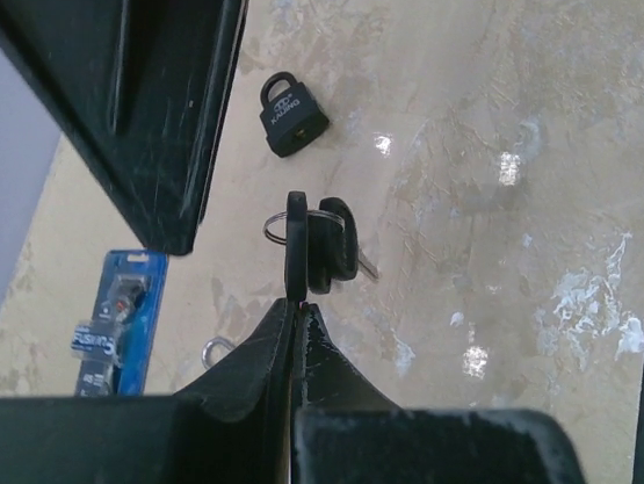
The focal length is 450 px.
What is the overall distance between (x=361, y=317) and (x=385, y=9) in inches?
11.09

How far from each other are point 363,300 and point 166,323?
21.1cm

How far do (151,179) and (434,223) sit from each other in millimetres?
257

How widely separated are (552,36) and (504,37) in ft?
0.115

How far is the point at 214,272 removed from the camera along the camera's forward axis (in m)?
0.433

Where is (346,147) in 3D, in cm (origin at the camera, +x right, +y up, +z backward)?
(2.1, 8.2, -39.5)

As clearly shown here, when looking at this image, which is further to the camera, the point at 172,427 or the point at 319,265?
the point at 319,265

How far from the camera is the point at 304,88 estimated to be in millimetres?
408

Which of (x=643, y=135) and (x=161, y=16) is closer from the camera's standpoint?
(x=161, y=16)

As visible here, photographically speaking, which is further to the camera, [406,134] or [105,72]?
[406,134]

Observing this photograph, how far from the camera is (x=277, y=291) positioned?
1.282 feet

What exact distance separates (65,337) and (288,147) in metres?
0.346

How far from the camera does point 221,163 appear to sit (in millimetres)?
467

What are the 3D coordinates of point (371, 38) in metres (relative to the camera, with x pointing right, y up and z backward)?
(0.046, 0.187, -0.413)

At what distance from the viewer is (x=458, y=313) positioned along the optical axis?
0.313 meters

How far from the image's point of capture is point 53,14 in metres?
0.102

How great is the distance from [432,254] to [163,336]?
27.5 cm

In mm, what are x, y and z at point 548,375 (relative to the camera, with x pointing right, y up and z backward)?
(139, -82, -277)

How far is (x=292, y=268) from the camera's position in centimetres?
13.1

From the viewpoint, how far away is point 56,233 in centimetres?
58.4

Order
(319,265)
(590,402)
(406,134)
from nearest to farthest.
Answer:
1. (319,265)
2. (590,402)
3. (406,134)

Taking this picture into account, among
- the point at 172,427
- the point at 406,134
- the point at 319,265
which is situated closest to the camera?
the point at 172,427

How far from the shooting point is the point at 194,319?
0.430 metres
